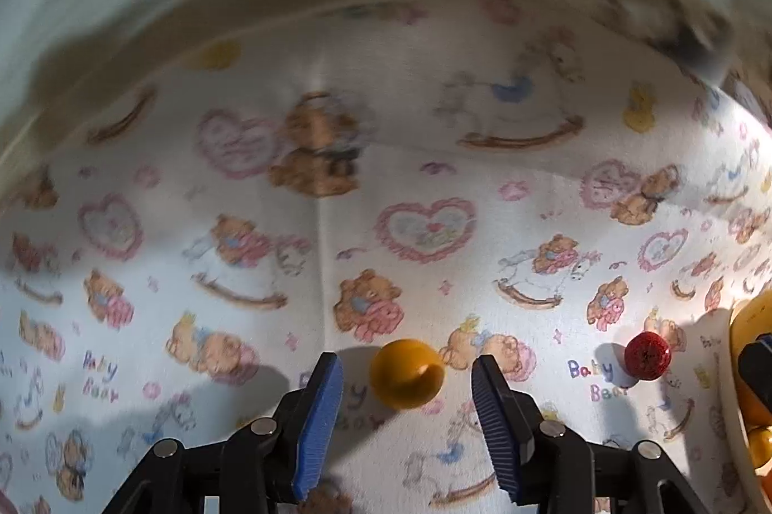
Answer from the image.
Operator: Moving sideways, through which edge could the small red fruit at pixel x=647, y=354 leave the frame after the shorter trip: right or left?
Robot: right
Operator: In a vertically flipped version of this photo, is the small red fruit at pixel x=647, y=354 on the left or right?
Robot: right
